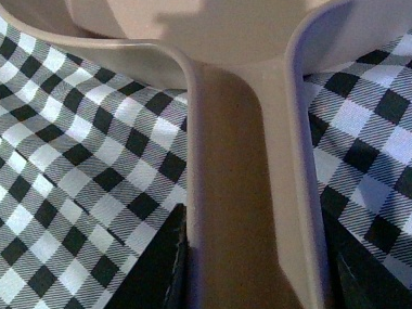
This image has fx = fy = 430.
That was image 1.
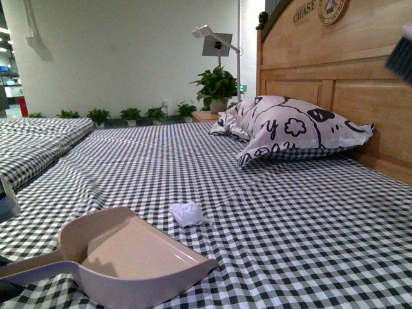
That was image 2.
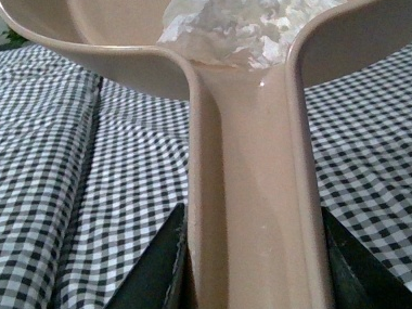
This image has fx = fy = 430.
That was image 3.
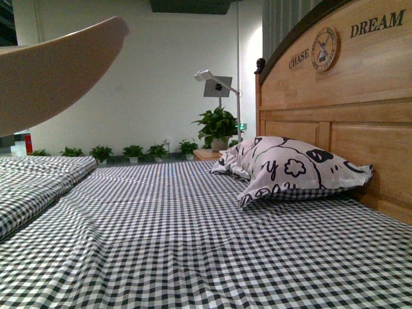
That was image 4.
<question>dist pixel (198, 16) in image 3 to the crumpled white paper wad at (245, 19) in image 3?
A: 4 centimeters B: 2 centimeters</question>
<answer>B: 2 centimeters</answer>
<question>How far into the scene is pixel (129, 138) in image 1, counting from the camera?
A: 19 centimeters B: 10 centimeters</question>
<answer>A: 19 centimeters</answer>
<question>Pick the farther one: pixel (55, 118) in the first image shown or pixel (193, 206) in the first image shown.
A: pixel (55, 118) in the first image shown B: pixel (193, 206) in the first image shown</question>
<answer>A: pixel (55, 118) in the first image shown</answer>
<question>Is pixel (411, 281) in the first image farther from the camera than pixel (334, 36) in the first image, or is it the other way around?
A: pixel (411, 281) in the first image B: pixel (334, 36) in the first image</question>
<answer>A: pixel (411, 281) in the first image</answer>
